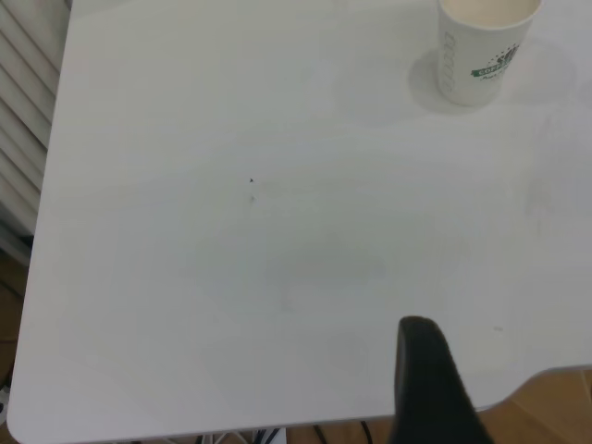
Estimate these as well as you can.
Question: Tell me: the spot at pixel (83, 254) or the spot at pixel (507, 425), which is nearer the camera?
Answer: The spot at pixel (83, 254)

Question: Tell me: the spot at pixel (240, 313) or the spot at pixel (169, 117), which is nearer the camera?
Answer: The spot at pixel (240, 313)

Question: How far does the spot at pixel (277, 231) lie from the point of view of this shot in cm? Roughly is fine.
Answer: 53 centimeters

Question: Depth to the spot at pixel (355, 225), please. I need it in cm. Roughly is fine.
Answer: 52 centimeters

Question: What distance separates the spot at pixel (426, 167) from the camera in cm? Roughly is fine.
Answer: 54 centimeters

